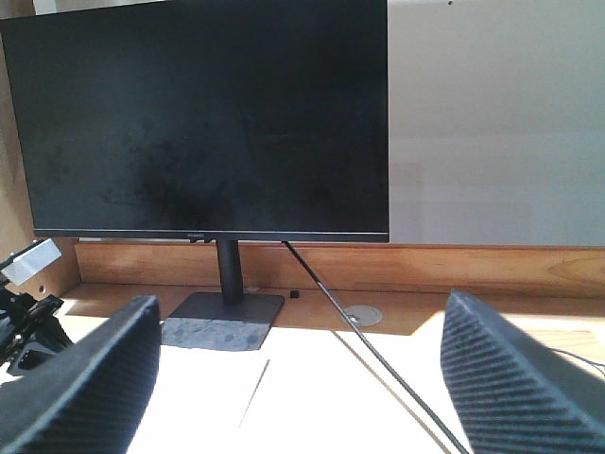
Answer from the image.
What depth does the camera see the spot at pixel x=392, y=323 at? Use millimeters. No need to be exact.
720 millimeters
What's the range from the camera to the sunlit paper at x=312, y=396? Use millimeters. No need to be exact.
565 millimeters
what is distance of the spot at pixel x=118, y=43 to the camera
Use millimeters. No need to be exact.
625 millimeters
